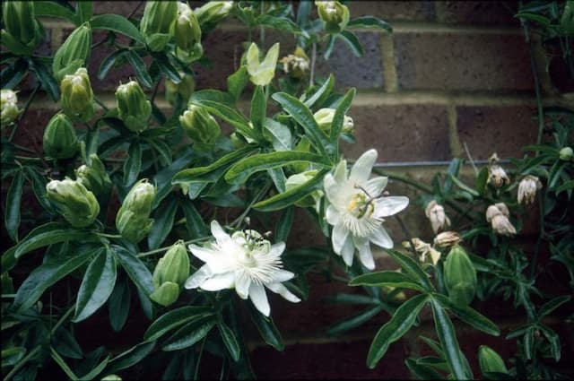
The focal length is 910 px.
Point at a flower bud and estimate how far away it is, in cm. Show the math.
Pixel: (136, 212)
Edge pixels: (128, 240), (145, 178)
Span in pixels = √((145 - 128)² + (240 - 178)²) = 64 px
True span ≈ 5.2 cm
Depth = focal length · true span / span in pixels = 910 · 5.2 / 64 = 73.9 cm
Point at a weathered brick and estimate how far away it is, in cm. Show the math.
Pixel: (462, 62)
Edge pixels: (395, 58), (528, 65)
Span in pixels = √((528 - 395)² + (65 - 58)²) = 133 px
True span ≈ 14.5 cm
Depth = focal length · true span / span in pixels = 910 · 14.5 / 133 = 99.2 cm
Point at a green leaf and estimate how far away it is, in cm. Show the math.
Pixel: (269, 163)
Edge pixels: (225, 174), (323, 157)
Span in pixels = √((323 - 225)² + (174 - 157)²) = 99 px
True span ≈ 7.9 cm
Depth = focal length · true span / span in pixels = 910 · 7.9 / 99 = 72.6 cm
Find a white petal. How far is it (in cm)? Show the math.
Pixel: (389, 205)
Edge pixels: (373, 213), (408, 199)
Span in pixels = √((408 - 373)² + (213 - 199)²) = 38 px
True span ≈ 3.1 cm
Depth = focal length · true span / span in pixels = 910 · 3.1 / 38 = 74.2 cm
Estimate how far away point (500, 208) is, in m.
0.875
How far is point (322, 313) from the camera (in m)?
0.915
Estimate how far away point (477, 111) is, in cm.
98.3
